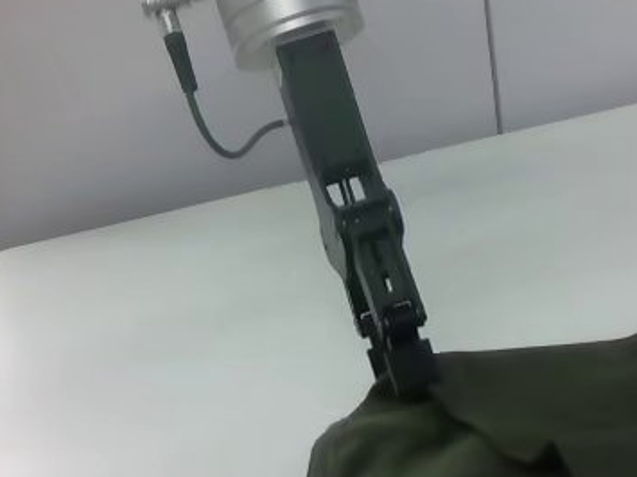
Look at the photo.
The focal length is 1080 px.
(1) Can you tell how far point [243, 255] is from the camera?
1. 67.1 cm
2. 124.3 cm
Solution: 1. 67.1 cm
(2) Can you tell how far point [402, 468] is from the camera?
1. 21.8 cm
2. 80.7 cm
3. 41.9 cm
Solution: 3. 41.9 cm
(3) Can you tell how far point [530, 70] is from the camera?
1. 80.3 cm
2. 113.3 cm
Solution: 1. 80.3 cm
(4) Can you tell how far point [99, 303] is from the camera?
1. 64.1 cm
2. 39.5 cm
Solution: 1. 64.1 cm
